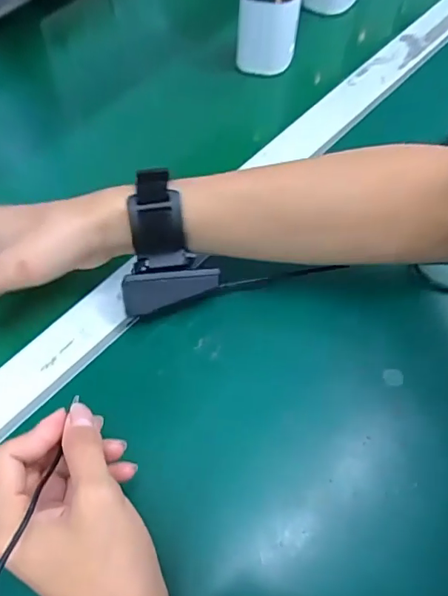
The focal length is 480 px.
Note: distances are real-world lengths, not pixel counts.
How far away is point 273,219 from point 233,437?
0.534ft

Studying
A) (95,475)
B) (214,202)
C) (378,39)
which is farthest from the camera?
(378,39)

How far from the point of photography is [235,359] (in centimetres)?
38.0

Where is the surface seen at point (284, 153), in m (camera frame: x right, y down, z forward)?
(0.049, -0.120, 0.499)

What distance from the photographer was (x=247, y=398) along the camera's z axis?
38.1 cm

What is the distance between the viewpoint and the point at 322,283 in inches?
15.56

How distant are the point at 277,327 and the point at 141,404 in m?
0.123

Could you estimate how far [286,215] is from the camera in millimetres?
333

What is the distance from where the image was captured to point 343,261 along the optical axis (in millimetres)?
354

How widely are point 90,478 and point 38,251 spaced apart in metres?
0.164

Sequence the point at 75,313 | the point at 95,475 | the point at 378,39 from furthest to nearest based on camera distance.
the point at 378,39 → the point at 75,313 → the point at 95,475

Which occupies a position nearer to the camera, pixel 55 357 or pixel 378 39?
pixel 55 357

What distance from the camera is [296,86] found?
2.198 feet

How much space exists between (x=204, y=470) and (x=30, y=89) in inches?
19.91

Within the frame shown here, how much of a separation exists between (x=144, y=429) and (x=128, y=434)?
0.49 inches

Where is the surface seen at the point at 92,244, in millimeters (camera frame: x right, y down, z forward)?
(-91, -29, 329)

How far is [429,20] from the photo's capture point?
0.597m

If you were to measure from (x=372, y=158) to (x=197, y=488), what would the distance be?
25.0 centimetres

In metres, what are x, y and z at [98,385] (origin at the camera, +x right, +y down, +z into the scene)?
(-0.097, 0.071, 0.347)

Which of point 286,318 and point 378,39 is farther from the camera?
point 378,39

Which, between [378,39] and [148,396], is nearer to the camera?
[148,396]

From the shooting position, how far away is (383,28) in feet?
2.536

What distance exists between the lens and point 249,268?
372mm
